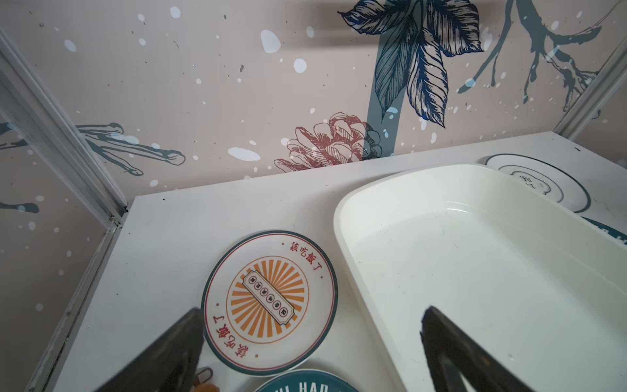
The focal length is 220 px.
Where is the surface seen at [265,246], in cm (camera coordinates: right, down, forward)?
(-7.5, 8.3, 35.8)

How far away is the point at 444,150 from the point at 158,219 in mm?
663

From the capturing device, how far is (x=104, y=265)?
1.131 feet

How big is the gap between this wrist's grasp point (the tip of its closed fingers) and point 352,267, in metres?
0.16

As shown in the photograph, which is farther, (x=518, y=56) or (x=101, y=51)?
(x=518, y=56)

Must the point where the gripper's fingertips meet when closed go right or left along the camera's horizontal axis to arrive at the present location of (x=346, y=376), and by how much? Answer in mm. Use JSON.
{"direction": "right", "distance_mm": 40}

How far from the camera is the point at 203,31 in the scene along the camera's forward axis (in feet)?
1.09

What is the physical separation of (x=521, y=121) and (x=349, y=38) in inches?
22.93

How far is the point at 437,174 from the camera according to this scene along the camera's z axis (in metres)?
0.38

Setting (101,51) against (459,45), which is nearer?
(101,51)

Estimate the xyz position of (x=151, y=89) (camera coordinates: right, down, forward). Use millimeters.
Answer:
(-261, -154, 358)

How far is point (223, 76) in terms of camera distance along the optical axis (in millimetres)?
376

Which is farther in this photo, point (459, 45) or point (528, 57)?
point (528, 57)

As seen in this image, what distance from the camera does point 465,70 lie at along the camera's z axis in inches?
19.27

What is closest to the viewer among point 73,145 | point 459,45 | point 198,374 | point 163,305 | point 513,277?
point 198,374

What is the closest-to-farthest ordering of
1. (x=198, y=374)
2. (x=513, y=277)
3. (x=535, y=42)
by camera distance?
(x=198, y=374), (x=513, y=277), (x=535, y=42)

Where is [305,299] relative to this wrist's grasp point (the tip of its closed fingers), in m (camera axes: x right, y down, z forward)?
(-0.008, 0.087, 0.209)

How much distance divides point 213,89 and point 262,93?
0.08m

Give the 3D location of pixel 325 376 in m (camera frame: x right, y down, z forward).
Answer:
(0.015, 0.185, 0.237)

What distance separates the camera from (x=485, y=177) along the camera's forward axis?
1.234ft

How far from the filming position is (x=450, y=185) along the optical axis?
0.39 m

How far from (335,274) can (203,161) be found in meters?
0.34

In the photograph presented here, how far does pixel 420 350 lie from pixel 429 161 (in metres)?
0.40

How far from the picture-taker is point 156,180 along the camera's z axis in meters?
0.45

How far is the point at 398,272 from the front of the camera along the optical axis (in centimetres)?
33.0

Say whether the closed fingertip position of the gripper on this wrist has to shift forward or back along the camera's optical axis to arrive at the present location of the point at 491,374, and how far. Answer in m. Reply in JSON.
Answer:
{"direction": "back", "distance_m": 0.033}

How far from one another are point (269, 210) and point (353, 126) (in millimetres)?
258
